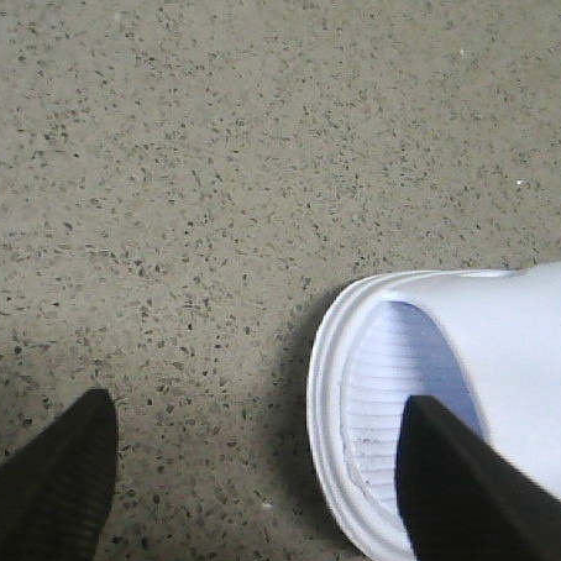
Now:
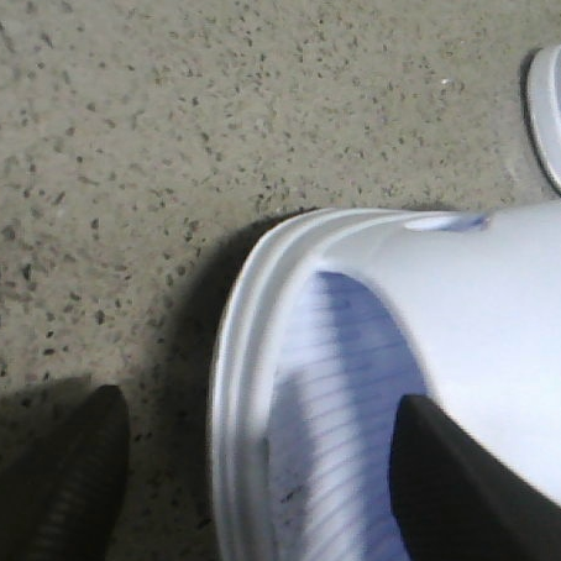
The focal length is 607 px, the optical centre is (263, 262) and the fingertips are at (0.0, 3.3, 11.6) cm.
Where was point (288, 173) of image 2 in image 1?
[378, 249]
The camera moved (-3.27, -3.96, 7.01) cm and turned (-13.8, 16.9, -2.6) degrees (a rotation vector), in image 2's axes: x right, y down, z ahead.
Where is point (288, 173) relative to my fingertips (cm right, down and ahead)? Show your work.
Match in image 1: (378, 249)
Lens distortion: small
With the camera's turn undone = (378, 249) rotated by (13.8, -16.9, 2.6) degrees = (201, 100)
Disparity in x = 201 - 288 = -87 px
Pixels from centre = 201 - 263 = -62 px
Depth = (focal length · move right - pixels from centre · move ahead) / disparity = (607 · (-3.27) - (-62) · 7.01) / (-87) = (-1984.89 - (-434.62)) / (-87) = -1550.27 / (-87) = 17.8 cm
Right of the camera = (x - centre x) · depth / focal length = (288 - 263) · 17.8 / 607 = 0.7 cm
Down from the camera = (y - centre y) · depth / focal length = (173 - 262) · 17.8 / 607 = -2.6 cm
Offset = (right, down, depth) - fingertips = (0.7, -2.6, 17.8) - (0.0, 3.3, 11.6) = (0.7, -5.9, 6.2) cm
Would the fingertips close on that exact spot? no
